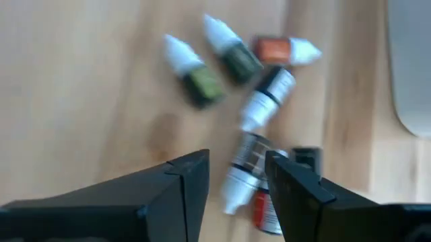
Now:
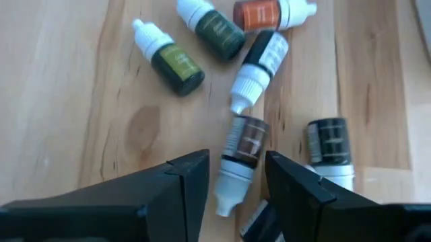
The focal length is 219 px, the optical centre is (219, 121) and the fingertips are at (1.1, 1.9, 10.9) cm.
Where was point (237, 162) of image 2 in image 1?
[245, 172]
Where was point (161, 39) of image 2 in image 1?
[194, 61]
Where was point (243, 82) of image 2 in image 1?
[254, 106]
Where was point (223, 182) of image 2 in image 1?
[232, 186]
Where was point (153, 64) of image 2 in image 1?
[183, 80]
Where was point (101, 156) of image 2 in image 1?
[122, 154]
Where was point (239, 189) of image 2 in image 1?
[244, 193]
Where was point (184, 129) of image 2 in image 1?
[198, 137]
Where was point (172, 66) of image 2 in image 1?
[200, 85]
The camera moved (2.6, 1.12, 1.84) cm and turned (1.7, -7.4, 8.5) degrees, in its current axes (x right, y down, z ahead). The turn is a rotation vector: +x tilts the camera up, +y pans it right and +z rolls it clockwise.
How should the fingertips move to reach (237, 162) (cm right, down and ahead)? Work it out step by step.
In image 1: (245, 172)
Lens distortion: small
With the camera's turn undone = (245, 172) rotated by (-1.7, 7.4, -8.5) degrees = (283, 174)
Parallax in x = 283 − 237 = 46 px
Pixels from centre = 283 − 219 = 64 px
Depth = (focal length × move right − pixels from centre × move ahead) ÷ parallax = (219 × 2.6 − 64 × 1.84) ÷ 46 = (569.4 − 117.76) ÷ 46 = 451.64 ÷ 46 = 9.8 cm
Right of the camera = (x − centre x) × depth ÷ focal length = (237 − 219) × 9.8 ÷ 219 = 0.8 cm
Down from the camera = (y − centre y) × depth ÷ focal length = (162 − 121) × 9.8 ÷ 219 = 1.8 cm
From the fingertips = (right, down, depth) − fingertips = (0.8, 1.8, 9.8) − (1.1, 1.9, 10.9) = (-0.3, -0.1, -1.1) cm
Between the fingers? yes
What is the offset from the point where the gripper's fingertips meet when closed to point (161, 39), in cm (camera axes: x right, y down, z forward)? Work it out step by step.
In image 1: (194, 61)
Lens distortion: small
With the camera's turn undone = (194, 61) rotated by (-1.7, 7.4, -8.5) degrees = (214, 71)
Parallax in x = 214 − 161 = 53 px
Pixels from centre = 214 − 219 = -5 px
Depth = (focal length × move right − pixels from centre × move ahead) ÷ parallax = (219 × 2.6 − (-5) × 1.84) ÷ 53 = (569.4 − (-9.2)) ÷ 53 = 578.6 ÷ 53 = 10.9 cm
Right of the camera = (x − centre x) × depth ÷ focal length = (161 − 219) × 10.9 ÷ 219 = -2.9 cm
Down from the camera = (y − centre y) × depth ÷ focal length = (39 − 121) × 10.9 ÷ 219 = -4.1 cm
From the fingertips = (right, down, depth) − fingertips = (-2.9, -4.1, 10.9) − (1.1, 1.9, 10.9) = (-4.0, -6.0, 0.0) cm
Between the fingers? no
